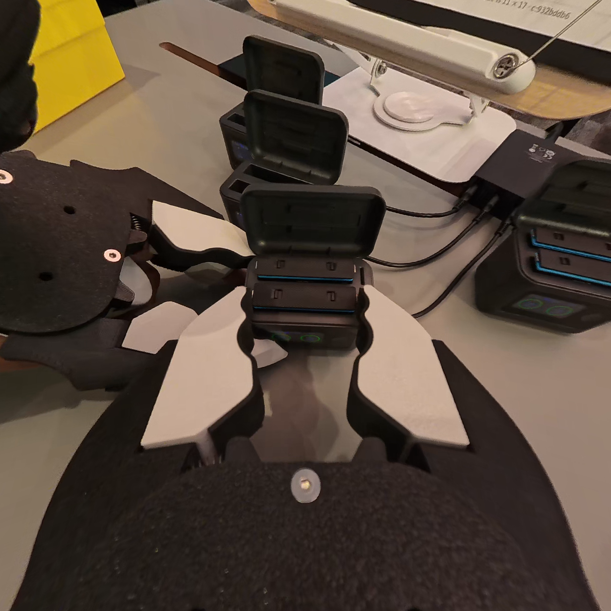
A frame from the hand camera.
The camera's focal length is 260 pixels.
[INFO] pixel (279,136)/pixel (241,357) farther from lens: pixel (279,136)
[INFO] pixel (74,143)/pixel (610,543) farther from lens: pixel (74,143)
[INFO] depth to pixel (310,377): 0.17 metres
[INFO] pixel (45,451) distance from viewpoint: 0.15 metres
[INFO] pixel (225,229) z distance from camera: 0.15 metres
[INFO] range pixel (241,357) to pixel (310,377): 0.10 metres
[INFO] pixel (45,451) to pixel (610,543) dist: 0.32 metres
